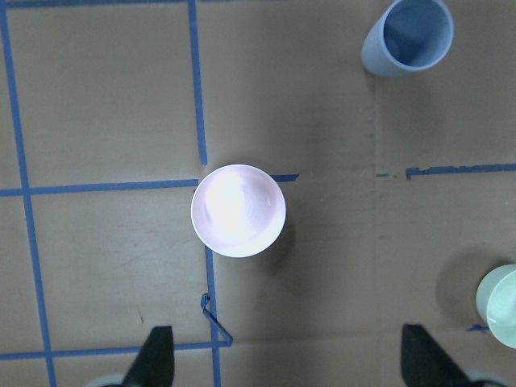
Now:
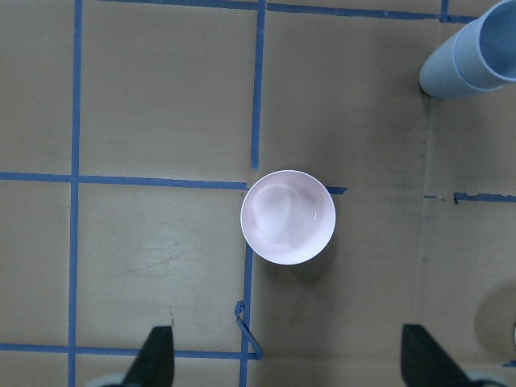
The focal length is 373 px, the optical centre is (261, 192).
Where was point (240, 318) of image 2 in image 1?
[207, 310]
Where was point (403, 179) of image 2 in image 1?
[353, 160]
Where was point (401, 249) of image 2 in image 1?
[358, 229]
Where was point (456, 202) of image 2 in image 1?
[409, 178]
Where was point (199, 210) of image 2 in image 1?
[154, 211]
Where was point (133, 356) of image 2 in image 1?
[108, 355]
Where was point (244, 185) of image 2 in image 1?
[196, 181]
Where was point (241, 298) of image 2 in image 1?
[206, 291]
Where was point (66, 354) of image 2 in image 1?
[44, 359]
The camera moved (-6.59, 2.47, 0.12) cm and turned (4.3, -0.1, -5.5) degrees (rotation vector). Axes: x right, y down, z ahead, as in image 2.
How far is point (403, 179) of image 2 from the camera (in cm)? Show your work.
In image 1: (353, 160)
Lens distortion: small
Without the rotation = (353, 160) rotated by (-4.3, 0.1, 5.5) degrees = (355, 197)
Shift in x = 355 - 403 = -48 px
Pixels from centre = 355 - 261 = 94 px
Depth = (focal length * move right - pixels from centre * move ahead) / shift = (373 * (-6.59) - 94 * 0.12) / (-48) = (-2458.07 - 11.28) / (-48) = -2469.35 / (-48) = 51.4 cm
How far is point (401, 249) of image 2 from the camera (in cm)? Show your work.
In image 1: (358, 229)
Lens distortion: small
Without the rotation = (358, 229) rotated by (-4.3, 0.1, 5.5) degrees = (354, 267)
Shift in x = 354 - 401 = -47 px
Pixels from centre = 354 - 261 = 93 px
Depth = (focal length * move right - pixels from centre * move ahead) / shift = (373 * (-6.59) - 93 * 0.12) / (-47) = (-2458.07 - 11.16) / (-47) = -2469.23 / (-47) = 52.5 cm
